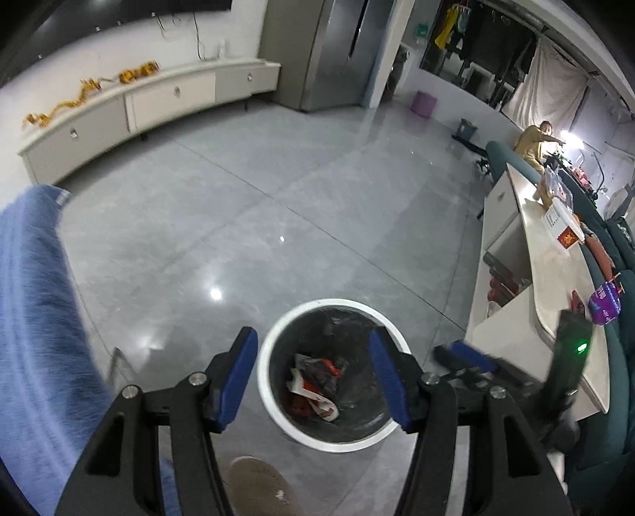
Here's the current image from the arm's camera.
Input: For this image, determine the depth of the white-rimmed bin at (270, 345). I need it in mm.
Output: 340 mm.
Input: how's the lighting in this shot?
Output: bright, with some glare on the floor
Input: For this image, determine the depth of the spot at pixel (247, 145). I need it in mm.
Output: 1170 mm.
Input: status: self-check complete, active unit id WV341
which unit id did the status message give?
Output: the active unit id is WV341.
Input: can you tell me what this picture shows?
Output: a wide-angle view of a room with a shiny grey tiled floor, where a gripper with blue-padded fingers is above a round bin, with a low cabinet at the back and a table and green sofa on the right.
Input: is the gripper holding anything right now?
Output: no, nothing
Input: distance from camera to the spot at pixel (442, 82)? I need it in mm.
Output: 2311 mm.
